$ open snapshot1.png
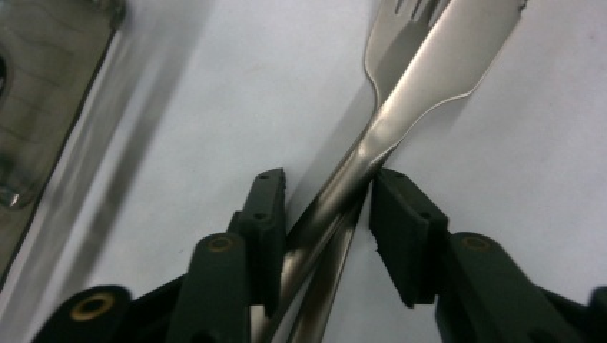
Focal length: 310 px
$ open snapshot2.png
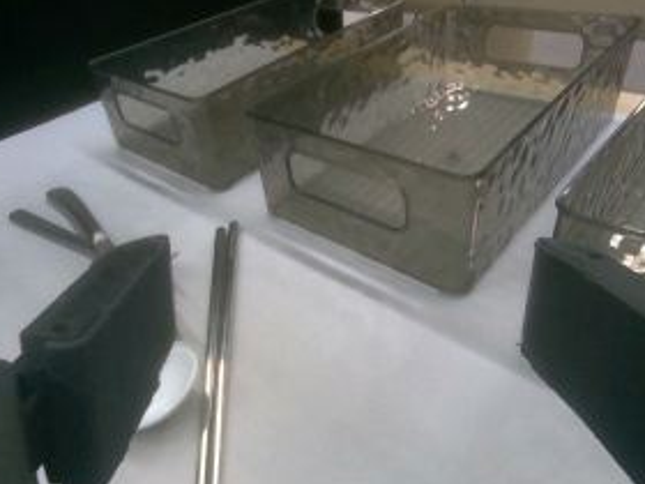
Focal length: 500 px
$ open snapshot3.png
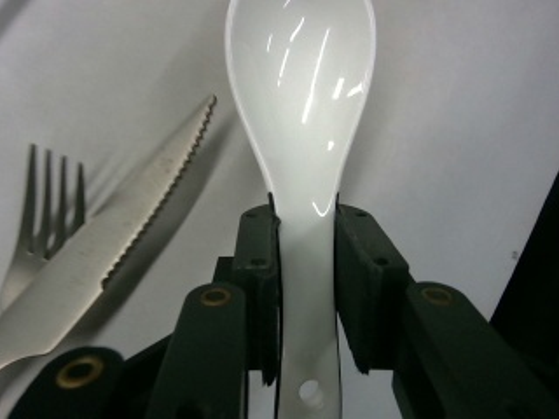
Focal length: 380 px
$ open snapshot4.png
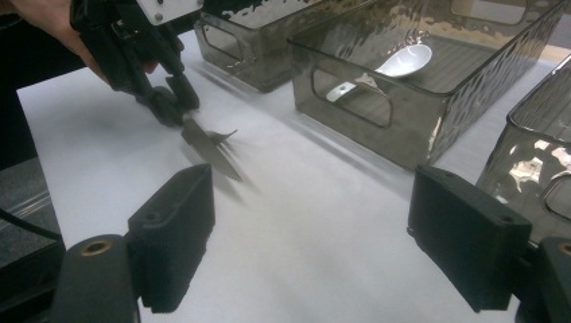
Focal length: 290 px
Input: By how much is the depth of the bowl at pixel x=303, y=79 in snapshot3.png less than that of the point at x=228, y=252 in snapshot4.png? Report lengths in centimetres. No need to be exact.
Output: 12cm.
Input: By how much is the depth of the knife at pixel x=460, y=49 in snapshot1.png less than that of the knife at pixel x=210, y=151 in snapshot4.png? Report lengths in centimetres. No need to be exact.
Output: 16cm.
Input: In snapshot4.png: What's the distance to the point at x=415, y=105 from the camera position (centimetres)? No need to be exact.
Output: ~20cm.
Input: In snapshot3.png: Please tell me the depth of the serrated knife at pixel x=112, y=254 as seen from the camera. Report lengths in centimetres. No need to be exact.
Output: ~12cm.
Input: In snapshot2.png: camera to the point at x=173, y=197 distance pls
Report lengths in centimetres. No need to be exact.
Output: ~38cm.
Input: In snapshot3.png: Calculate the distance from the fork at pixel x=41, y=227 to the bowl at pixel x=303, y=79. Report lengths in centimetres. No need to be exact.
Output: ~11cm.
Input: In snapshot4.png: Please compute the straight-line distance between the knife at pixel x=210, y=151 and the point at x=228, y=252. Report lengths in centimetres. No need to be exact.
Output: ~10cm.
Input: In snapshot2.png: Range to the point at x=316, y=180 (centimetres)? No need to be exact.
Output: ~33cm.
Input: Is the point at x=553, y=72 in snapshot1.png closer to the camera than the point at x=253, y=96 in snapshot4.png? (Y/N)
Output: Y.
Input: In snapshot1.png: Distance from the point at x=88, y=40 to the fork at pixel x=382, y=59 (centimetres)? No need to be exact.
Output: ~9cm.
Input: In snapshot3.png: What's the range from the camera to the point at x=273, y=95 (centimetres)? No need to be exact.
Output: ~9cm.
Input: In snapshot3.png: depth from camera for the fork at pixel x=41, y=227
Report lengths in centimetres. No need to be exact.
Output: ~13cm.
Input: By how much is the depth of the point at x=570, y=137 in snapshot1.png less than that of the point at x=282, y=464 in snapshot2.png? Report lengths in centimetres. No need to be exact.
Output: 10cm.
